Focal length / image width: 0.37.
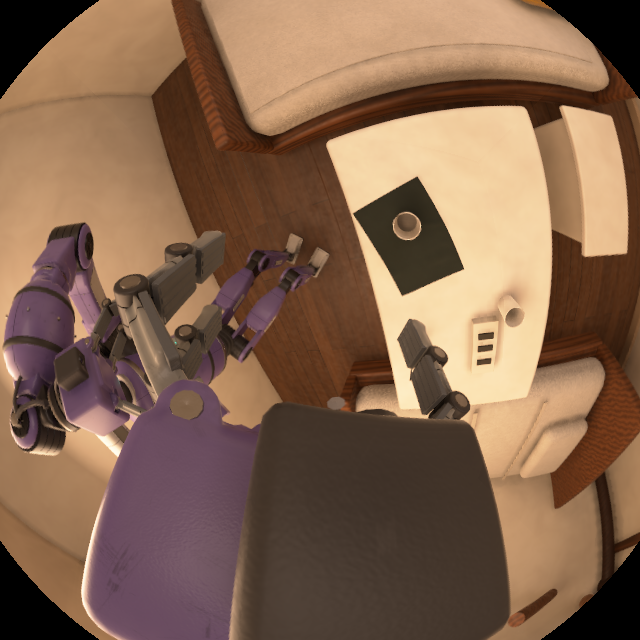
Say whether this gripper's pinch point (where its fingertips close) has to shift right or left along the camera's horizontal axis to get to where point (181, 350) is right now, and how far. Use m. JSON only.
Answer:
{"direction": "left", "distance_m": 0.075}

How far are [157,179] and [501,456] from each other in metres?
3.656

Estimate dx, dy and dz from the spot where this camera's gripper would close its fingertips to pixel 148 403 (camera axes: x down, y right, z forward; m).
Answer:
(0.222, -0.436, 0.306)

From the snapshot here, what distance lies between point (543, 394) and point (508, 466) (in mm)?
988

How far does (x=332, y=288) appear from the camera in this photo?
5.340ft

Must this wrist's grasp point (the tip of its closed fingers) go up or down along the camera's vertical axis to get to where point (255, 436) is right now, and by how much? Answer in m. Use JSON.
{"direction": "down", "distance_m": 0.032}

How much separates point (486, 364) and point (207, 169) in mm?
2117

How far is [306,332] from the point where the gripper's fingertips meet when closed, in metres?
1.777

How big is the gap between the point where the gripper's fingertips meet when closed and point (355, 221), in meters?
0.571

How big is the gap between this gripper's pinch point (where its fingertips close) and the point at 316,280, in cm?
150.8

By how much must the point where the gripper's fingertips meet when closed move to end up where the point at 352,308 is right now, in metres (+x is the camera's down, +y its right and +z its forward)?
(-0.074, 0.234, 1.503)

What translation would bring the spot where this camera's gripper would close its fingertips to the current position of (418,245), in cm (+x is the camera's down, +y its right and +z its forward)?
(-20.5, 28.5, 45.4)

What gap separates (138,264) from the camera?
1.299m

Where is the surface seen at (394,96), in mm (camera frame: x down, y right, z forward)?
(-1045, 348, 698)

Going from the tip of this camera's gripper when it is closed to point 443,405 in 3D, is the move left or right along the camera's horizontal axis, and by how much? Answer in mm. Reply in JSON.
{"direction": "right", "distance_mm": 64}

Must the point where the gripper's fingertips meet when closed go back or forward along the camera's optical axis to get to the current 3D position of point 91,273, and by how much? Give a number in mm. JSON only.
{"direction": "forward", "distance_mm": 178}

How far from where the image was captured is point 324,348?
6.394 ft

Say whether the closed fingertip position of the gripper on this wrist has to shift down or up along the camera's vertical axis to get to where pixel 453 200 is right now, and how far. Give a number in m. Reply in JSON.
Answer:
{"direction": "up", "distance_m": 0.315}

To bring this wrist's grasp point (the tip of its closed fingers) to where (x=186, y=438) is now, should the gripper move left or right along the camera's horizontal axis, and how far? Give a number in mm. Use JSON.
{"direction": "left", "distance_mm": 22}

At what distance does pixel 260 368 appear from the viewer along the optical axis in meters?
2.380
